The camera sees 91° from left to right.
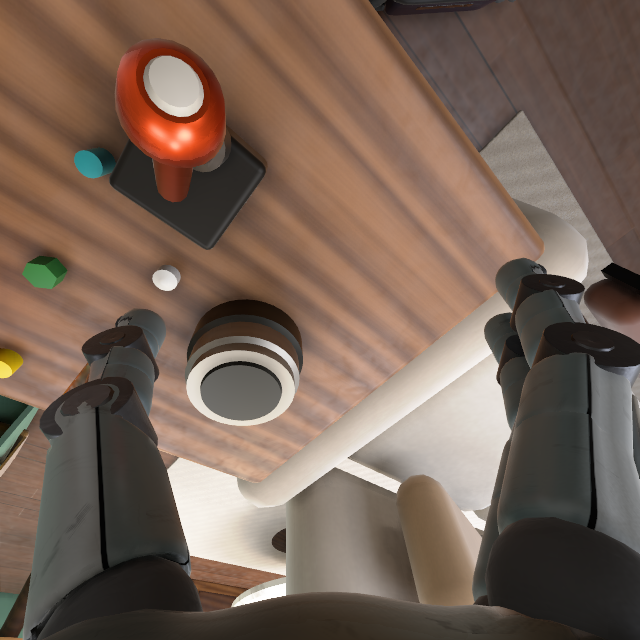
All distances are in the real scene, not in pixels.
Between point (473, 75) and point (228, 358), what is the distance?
111.3 cm

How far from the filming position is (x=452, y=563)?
0.65 m

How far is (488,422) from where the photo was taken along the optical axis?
0.91 m

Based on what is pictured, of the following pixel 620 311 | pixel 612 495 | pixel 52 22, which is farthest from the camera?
pixel 620 311

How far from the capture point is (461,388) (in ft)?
2.70

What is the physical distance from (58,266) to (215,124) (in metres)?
0.32

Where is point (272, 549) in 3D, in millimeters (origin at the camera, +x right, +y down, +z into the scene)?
(-380, 1836, 2512)

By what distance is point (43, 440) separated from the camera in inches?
63.30

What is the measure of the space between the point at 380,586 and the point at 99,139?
0.98 metres

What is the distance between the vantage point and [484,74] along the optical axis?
3.044ft

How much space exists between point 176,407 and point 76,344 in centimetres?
15.8

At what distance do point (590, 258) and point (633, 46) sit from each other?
689mm

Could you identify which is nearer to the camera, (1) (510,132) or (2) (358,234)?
(2) (358,234)

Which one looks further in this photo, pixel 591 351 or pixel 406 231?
pixel 406 231

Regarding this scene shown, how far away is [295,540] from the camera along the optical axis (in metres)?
0.80

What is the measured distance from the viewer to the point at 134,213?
322mm

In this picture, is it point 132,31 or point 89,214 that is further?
point 89,214

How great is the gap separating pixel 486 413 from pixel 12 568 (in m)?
3.48

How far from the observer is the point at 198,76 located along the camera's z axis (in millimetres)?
114

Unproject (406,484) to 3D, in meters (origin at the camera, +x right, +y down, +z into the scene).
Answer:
(0.229, 0.435, 0.831)

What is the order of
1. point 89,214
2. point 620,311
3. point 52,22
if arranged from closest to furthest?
point 52,22
point 89,214
point 620,311

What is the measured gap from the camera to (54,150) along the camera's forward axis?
0.29 metres

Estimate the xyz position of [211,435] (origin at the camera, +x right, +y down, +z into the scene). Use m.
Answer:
(-0.181, 0.192, 0.523)
